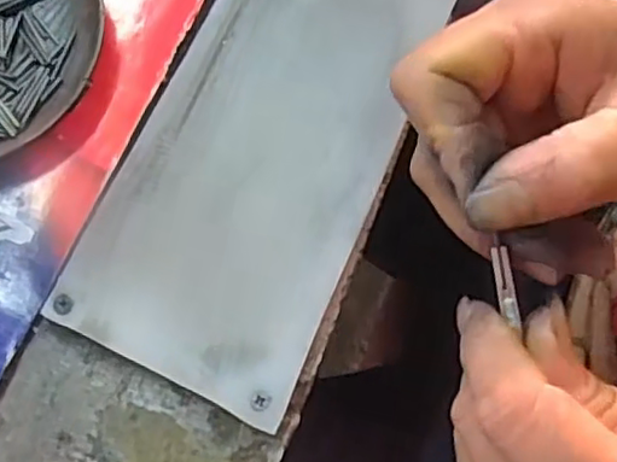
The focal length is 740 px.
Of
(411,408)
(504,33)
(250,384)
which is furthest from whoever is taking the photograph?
(411,408)

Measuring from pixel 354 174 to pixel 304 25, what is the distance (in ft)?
0.22

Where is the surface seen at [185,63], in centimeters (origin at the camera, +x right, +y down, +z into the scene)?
(-5.1, -6.9, 29.8)

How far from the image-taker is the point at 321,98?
0.956 ft

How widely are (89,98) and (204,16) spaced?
0.06 m

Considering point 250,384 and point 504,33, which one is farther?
point 250,384

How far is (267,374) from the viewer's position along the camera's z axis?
0.874 ft

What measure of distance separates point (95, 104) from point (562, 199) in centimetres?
18.7

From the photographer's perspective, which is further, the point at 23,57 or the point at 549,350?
the point at 23,57

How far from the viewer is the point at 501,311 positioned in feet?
0.71

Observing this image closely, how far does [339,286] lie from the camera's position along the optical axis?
0.28 meters

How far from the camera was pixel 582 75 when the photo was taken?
0.674 ft

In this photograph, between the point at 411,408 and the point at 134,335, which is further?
the point at 411,408

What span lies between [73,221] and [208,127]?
2.48 inches

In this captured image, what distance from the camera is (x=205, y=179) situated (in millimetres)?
281

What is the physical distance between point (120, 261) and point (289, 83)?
9.5 centimetres

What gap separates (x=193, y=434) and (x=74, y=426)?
4.2 centimetres

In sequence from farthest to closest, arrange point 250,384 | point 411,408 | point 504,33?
point 411,408 > point 250,384 > point 504,33

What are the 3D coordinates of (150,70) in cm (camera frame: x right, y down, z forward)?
(-6.5, -6.5, 29.5)

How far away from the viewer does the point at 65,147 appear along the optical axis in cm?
29.0

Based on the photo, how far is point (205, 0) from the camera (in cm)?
30.6

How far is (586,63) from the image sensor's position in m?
0.20

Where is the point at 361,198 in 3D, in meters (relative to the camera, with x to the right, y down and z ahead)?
(0.020, -0.013, 0.284)
